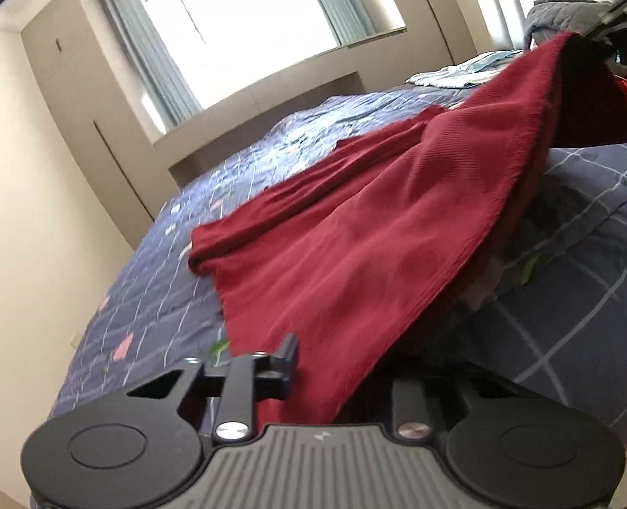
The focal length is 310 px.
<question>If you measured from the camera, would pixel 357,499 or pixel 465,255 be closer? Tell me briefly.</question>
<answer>Pretty sure it's pixel 357,499.</answer>
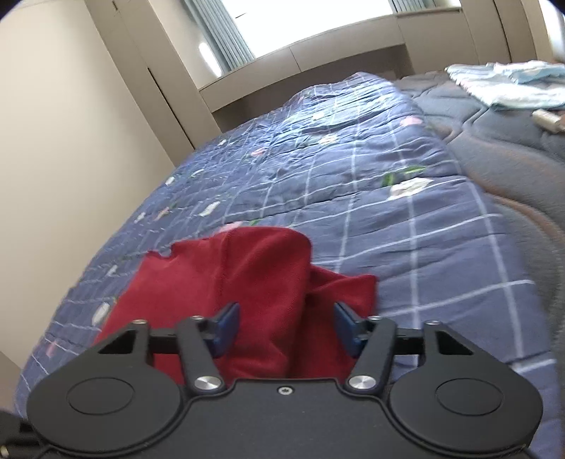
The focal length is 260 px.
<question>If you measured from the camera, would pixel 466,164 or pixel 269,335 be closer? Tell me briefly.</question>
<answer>Pretty sure it's pixel 269,335.</answer>
